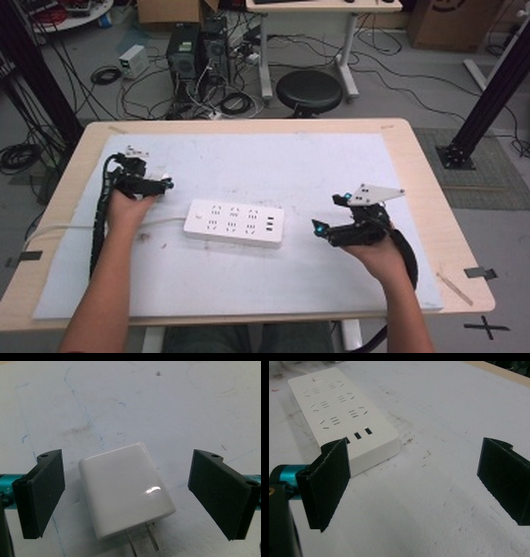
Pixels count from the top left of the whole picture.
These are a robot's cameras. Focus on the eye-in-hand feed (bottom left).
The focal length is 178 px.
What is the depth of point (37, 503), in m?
0.07
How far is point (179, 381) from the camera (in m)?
0.18
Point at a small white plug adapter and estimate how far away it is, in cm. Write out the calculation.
Pixel: (126, 491)
Edges: (112, 451), (136, 524)
Apparent span = √((136 - 112)² + (524 - 451)²) = 77 px
True span ≈ 4.6 cm
Distance from the camera = focal length × true span / apparent span = 178 × 4.6 / 77 = 10.6 cm
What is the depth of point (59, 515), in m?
0.12
